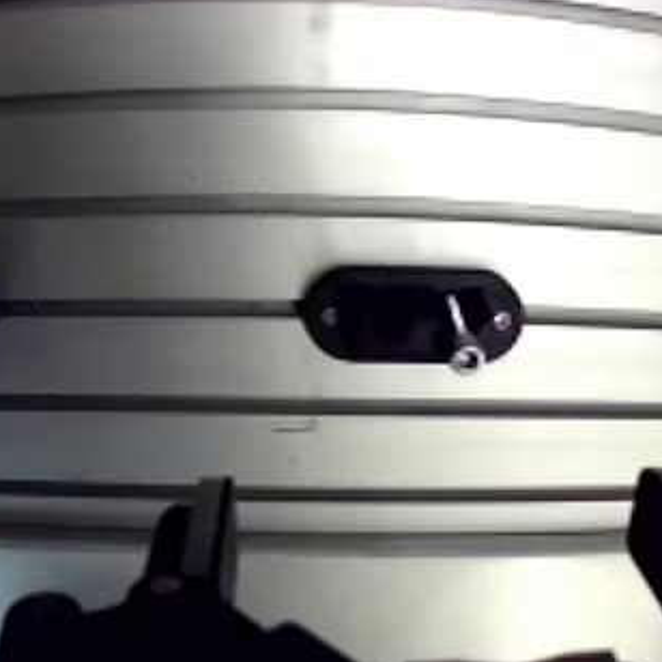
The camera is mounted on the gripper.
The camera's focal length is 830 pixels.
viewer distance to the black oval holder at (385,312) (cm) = 37.6
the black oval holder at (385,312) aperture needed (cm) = 4.4
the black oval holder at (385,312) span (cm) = 10.8
